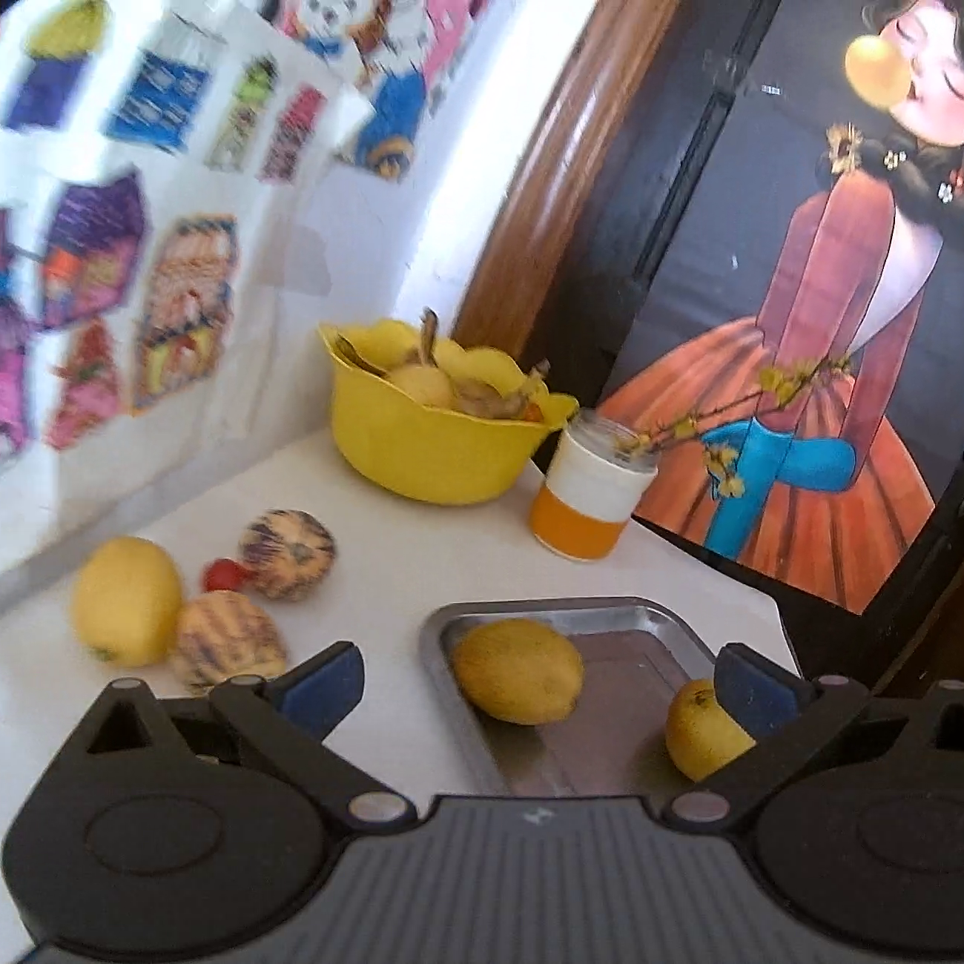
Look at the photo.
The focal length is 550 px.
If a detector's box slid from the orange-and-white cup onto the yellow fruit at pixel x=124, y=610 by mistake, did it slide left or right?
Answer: Left
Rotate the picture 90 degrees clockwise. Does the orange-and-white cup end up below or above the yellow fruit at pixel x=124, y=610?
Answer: Below
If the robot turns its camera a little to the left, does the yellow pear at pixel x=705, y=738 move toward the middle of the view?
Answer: No
